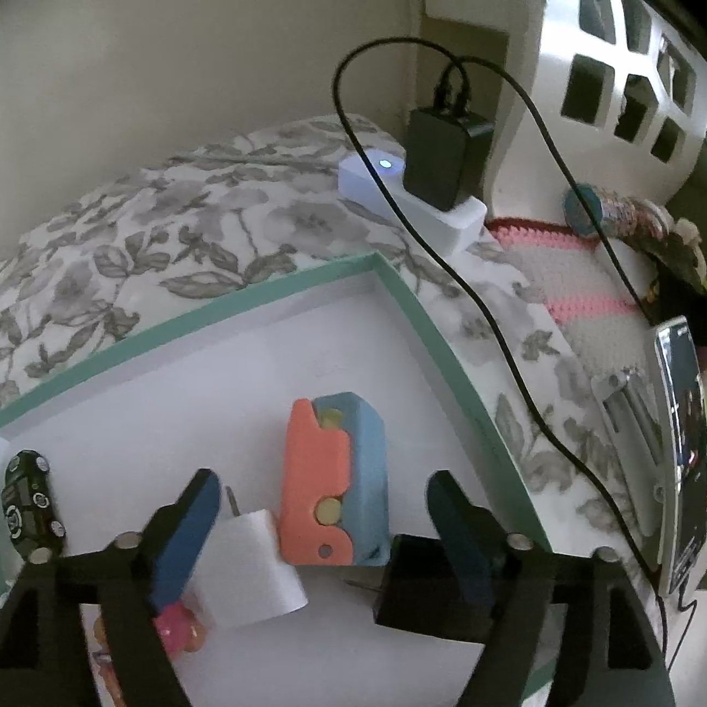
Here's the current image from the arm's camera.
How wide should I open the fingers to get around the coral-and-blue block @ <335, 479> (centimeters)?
Approximately 4.1cm.
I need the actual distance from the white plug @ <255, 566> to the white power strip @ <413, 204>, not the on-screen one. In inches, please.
Roughly 8.9in in a straight line.
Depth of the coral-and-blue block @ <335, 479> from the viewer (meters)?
The depth is 0.117m.
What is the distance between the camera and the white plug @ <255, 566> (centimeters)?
The depth is 10.9cm.
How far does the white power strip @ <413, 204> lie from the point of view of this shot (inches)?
I'd estimate 7.8in.
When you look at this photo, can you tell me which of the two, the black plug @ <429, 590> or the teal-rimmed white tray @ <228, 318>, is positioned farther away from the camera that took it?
It would be the teal-rimmed white tray.
